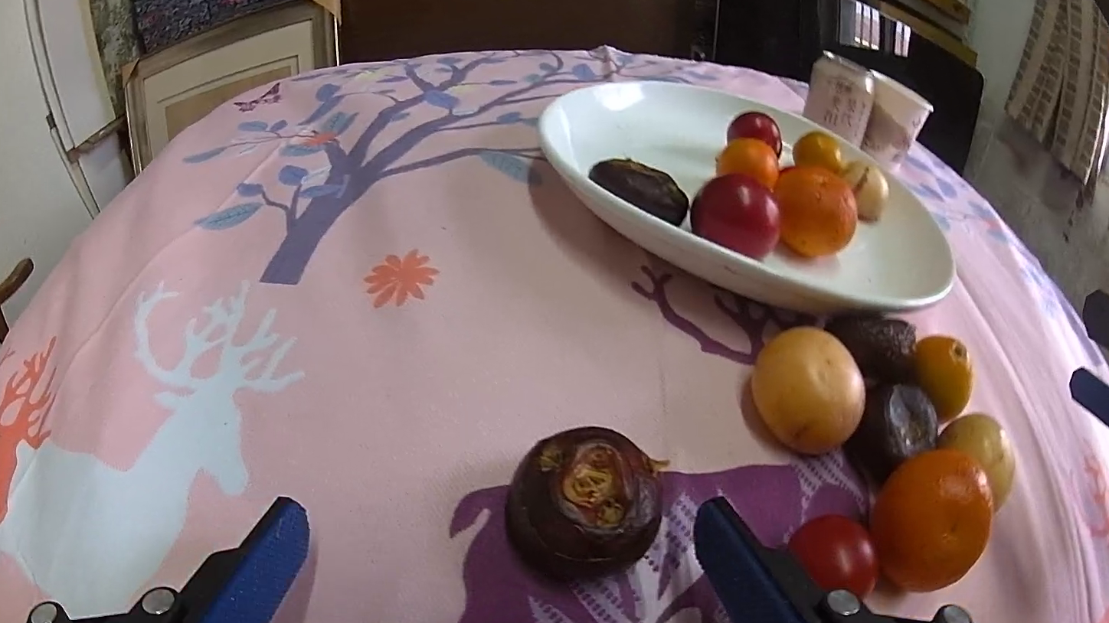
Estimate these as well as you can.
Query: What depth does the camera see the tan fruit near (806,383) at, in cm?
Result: 12.6
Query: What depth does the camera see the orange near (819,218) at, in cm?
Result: 17.4
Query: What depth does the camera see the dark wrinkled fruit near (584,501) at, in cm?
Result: 11.1
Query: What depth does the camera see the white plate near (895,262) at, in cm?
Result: 19.6
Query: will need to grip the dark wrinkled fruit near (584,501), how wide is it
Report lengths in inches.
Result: 1.6
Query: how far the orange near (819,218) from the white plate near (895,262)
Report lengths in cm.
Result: 8.6
